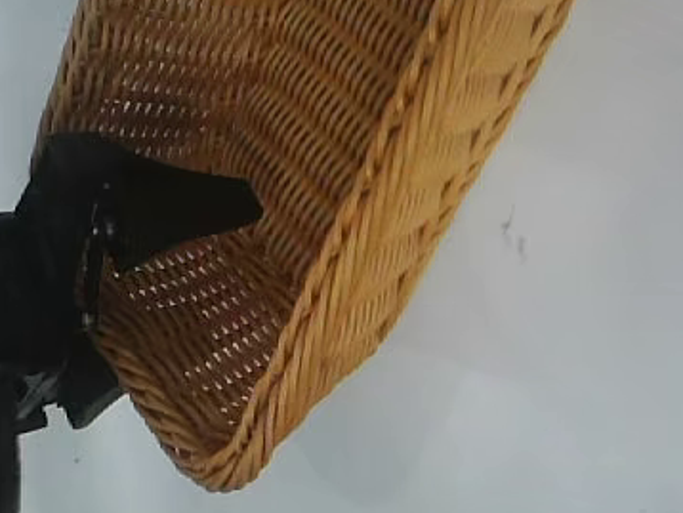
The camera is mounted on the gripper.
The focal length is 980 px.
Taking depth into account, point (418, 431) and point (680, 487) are 10 centimetres apart.
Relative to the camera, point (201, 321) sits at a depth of 39 centimetres.
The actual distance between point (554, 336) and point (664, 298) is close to 4 centimetres.
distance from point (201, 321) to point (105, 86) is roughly 10 centimetres
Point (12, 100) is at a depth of 58 centimetres.
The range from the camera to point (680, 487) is 30 centimetres.
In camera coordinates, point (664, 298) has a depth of 30 centimetres.
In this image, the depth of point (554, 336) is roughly 33 centimetres.
